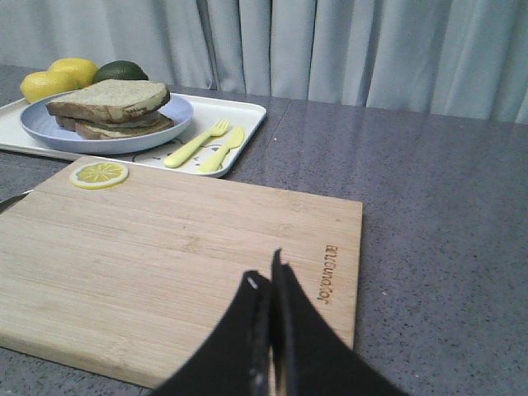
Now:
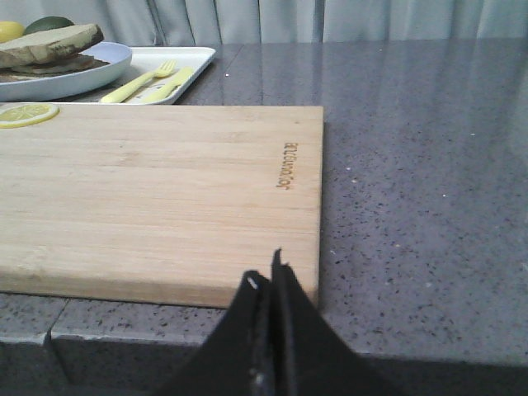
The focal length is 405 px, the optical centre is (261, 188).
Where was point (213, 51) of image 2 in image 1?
[264, 110]
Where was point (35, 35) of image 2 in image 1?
[110, 87]
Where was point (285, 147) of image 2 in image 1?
[326, 250]
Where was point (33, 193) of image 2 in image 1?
[113, 273]
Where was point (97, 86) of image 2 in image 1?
[161, 143]
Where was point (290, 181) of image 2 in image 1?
[329, 294]
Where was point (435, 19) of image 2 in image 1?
[476, 101]
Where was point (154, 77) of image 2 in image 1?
[210, 136]
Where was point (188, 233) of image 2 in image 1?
hidden
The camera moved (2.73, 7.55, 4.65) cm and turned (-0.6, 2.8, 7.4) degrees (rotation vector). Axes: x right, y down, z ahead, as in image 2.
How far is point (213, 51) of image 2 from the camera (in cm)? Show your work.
Match in image 1: (264, 110)
Lens distortion: small
With the camera's turn undone = (264, 110) rotated by (0.6, -2.8, -7.4) degrees = (234, 107)
Disparity in y = 107 - 51 = 56 px
Pixels from centre = 107 - 188 = -81 px
Depth = (focal length * move down - pixels from centre * move ahead) / disparity = (405 * 7.55 - (-81) * 4.65) / 56 = (3057.75 - (-376.65)) / 56 = 3434.4 / 56 = 61.3 cm
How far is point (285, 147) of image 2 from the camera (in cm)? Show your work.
Match in image 1: (326, 250)
Lens distortion: small
With the camera's turn undone = (326, 250) rotated by (0.6, -2.8, -7.4) degrees = (313, 238)
Disparity in y = 238 - 147 = 91 px
Pixels from centre = 238 - 188 = 50 px
Depth = (focal length * move down - pixels from centre * move ahead) / disparity = (405 * 7.55 - 50 * 4.65) / 91 = (3057.75 - 232.5) / 91 = 2825.25 / 91 = 31.0 cm
